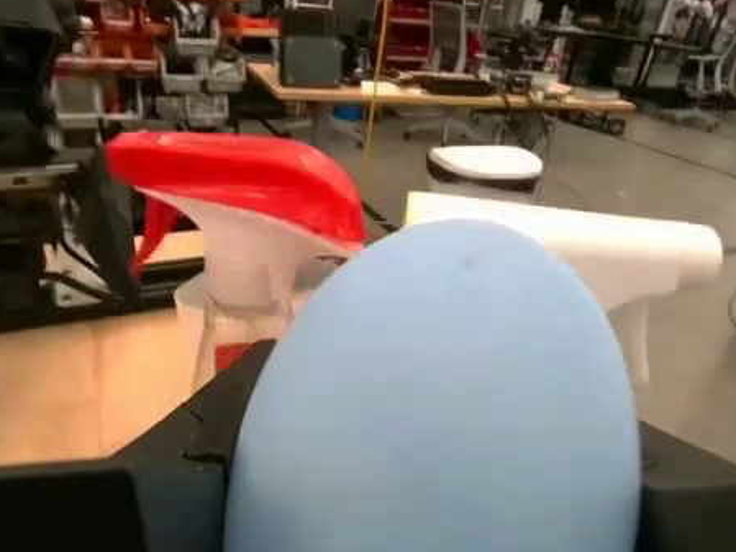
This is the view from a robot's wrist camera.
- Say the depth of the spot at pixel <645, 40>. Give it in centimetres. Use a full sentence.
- The spot at pixel <645, 40> is at a depth of 532.4 cm.
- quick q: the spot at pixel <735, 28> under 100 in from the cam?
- no
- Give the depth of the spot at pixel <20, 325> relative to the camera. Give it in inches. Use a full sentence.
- The distance from the camera to the spot at pixel <20, 325> is 19.6 in.
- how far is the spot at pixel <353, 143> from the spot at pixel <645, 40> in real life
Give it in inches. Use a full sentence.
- Measured point to point, the spot at pixel <645, 40> and the spot at pixel <353, 143> are 136.5 in apart.
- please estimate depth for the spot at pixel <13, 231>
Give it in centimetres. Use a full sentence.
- The spot at pixel <13, 231> has a depth from the camera of 46.4 cm.
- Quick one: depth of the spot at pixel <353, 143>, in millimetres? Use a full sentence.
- Measured from the camera, the spot at pixel <353, 143> is 3854 mm away.
